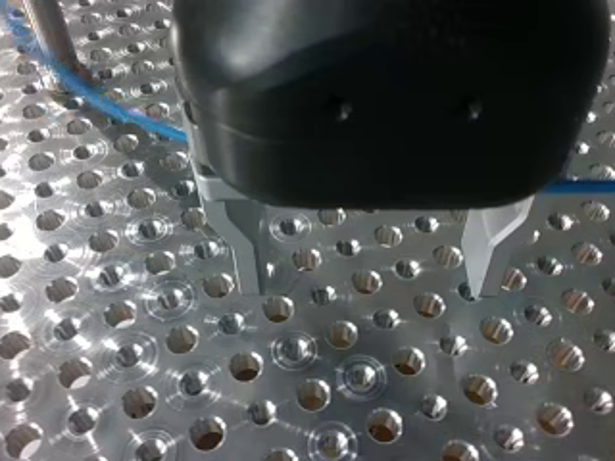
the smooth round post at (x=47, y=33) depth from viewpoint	215 millimetres.
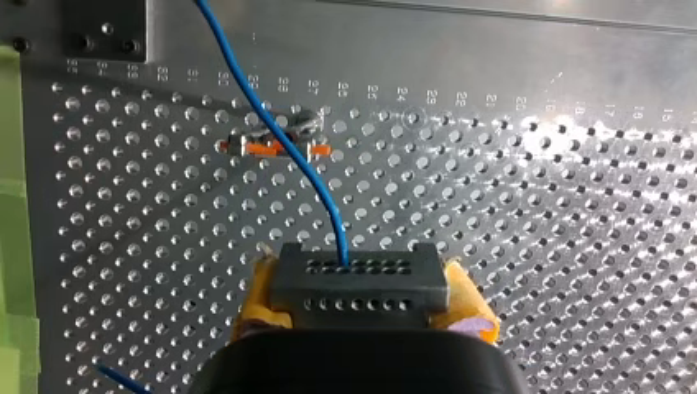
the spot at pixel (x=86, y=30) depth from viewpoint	319 millimetres.
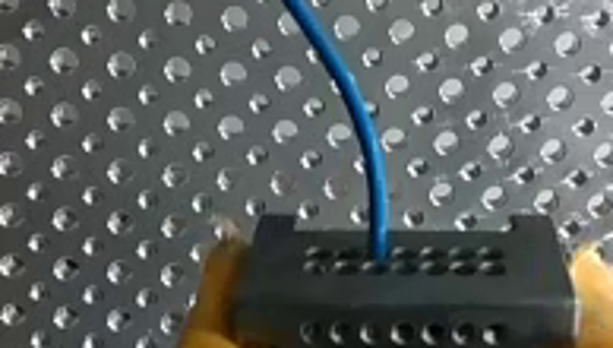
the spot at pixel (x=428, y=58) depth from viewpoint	344 millimetres.
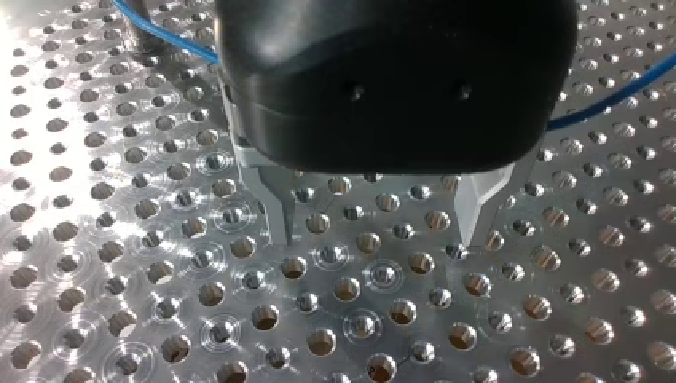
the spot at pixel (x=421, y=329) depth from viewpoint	157 millimetres.
